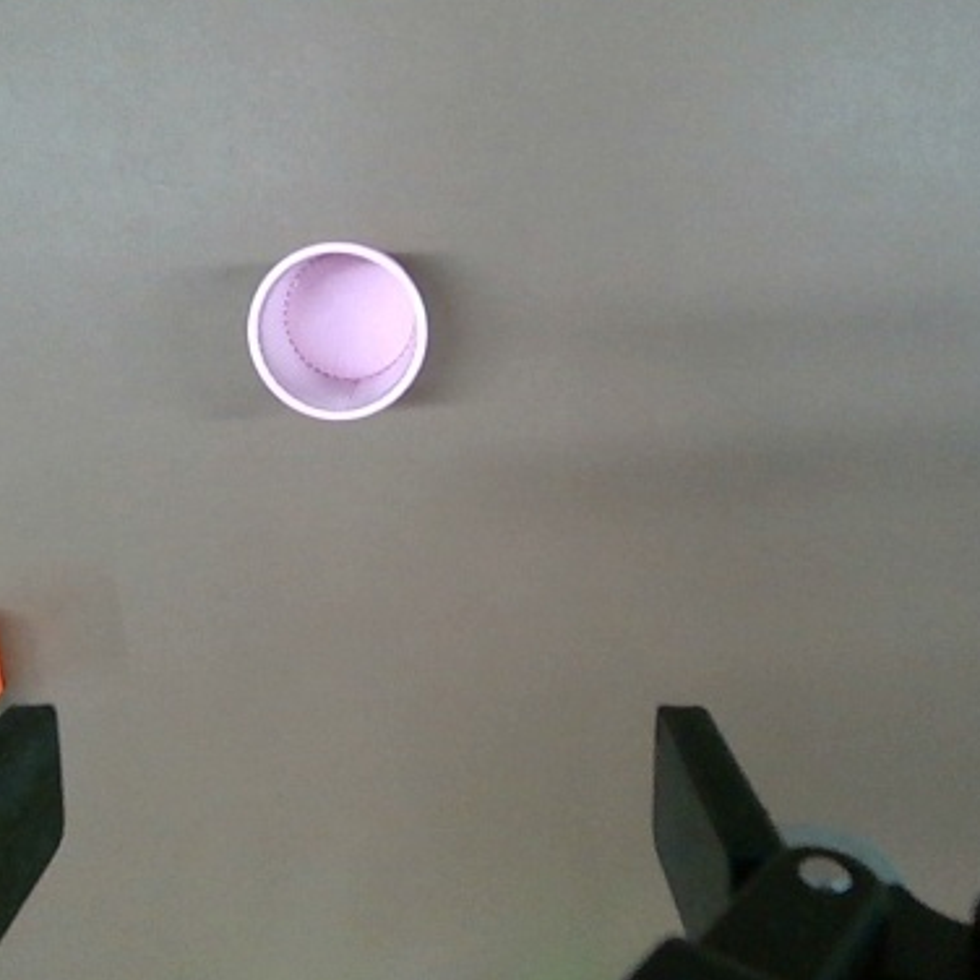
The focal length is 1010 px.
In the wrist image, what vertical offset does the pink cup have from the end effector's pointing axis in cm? In the wrist view, the vertical jog that puts the tool tip in line with the pink cup is 5.6 centimetres up.
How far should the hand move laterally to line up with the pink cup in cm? The left-right offset of the pink cup with respect to the end effector is 3.9 centimetres left.
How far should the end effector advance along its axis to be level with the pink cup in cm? The gripper's remaining advance to be level with the pink cup is 44.0 centimetres.
